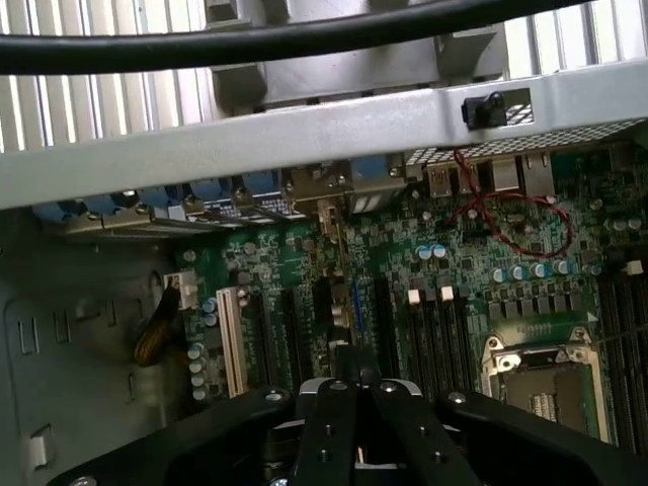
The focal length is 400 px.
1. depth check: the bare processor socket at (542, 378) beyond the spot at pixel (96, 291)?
yes
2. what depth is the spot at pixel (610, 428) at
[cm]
25.6 centimetres
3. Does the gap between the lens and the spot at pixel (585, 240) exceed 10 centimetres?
yes
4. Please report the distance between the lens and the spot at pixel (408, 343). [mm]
263 millimetres
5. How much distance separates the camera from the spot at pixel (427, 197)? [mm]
258 millimetres
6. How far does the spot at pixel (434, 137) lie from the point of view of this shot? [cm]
11.4 centimetres
